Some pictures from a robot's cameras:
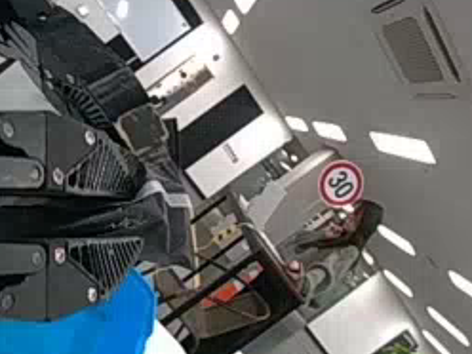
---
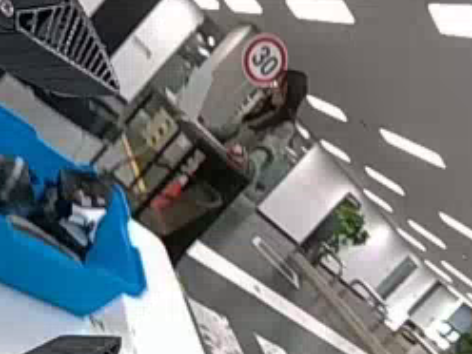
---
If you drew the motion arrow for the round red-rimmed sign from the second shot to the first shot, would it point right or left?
Right
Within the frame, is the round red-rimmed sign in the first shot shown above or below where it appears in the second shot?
Below
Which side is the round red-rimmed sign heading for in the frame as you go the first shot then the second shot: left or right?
Left
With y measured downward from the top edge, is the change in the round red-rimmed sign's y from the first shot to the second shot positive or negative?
Negative
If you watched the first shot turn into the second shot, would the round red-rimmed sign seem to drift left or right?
Left
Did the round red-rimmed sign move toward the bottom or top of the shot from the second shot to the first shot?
Bottom
